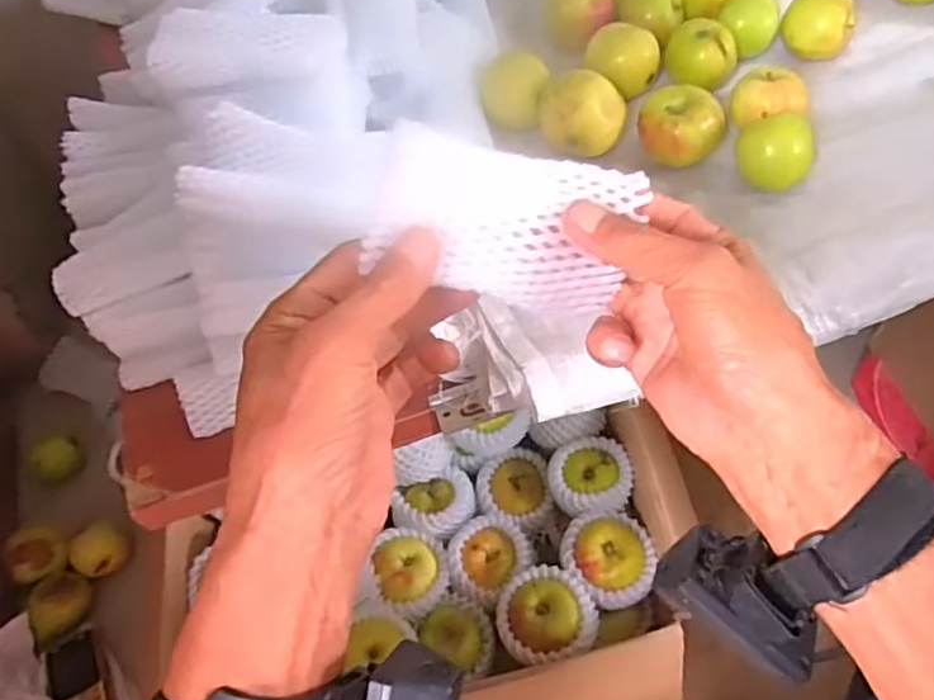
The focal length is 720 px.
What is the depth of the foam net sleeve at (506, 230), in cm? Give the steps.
Edge pixels: (384, 161), (644, 217)
Physical size ≈ 12.2 cm
Apparent size = sqrt((644 - 384)^2 + (217 - 161)^2) = 266 px
Distance = focal length * physical size / apparent size = 720 * 12.2 / 266 = 33.0 cm
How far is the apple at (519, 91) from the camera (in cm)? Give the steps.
Edge pixels: (513, 51), (513, 131)
Physical size ≈ 6.7 cm
Apparent size = 131 - 51 = 80 px
Distance = focal length * physical size / apparent size = 720 * 6.7 / 80 = 60.3 cm
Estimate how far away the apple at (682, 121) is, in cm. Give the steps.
Edge pixels: (637, 126), (727, 126)
Physical size ≈ 7.3 cm
Apparent size = 727 - 637 = 90 px
Distance = focal length * physical size / apparent size = 720 * 7.3 / 90 = 58.4 cm
